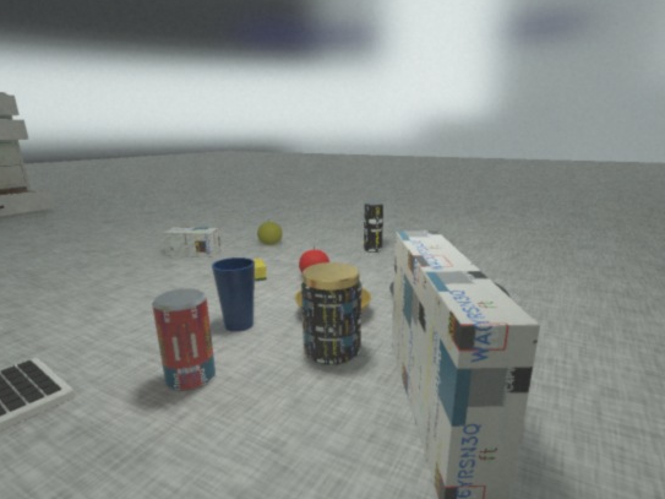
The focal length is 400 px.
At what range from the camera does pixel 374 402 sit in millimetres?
500

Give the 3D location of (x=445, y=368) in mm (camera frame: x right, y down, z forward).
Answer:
(96, 102, 340)

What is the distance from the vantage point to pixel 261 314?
752 mm

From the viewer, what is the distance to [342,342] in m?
0.570

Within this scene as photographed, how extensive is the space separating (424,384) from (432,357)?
0.052 m

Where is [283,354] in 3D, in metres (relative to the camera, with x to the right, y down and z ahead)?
(-0.075, 0.162, 0.613)

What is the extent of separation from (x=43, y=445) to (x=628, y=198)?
2.391 metres

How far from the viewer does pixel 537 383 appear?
53.3 centimetres

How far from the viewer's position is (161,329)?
0.506m

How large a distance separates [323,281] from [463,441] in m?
0.277

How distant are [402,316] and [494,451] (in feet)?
0.744

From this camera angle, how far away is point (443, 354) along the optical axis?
0.343 meters

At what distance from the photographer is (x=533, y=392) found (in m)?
0.513

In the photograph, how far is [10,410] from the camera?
47.4 centimetres

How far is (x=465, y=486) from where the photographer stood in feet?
1.118

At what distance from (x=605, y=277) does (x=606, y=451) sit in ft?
2.040

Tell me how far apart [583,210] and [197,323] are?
1.714 metres

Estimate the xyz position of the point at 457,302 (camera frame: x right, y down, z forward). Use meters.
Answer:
(0.106, 0.045, 0.340)
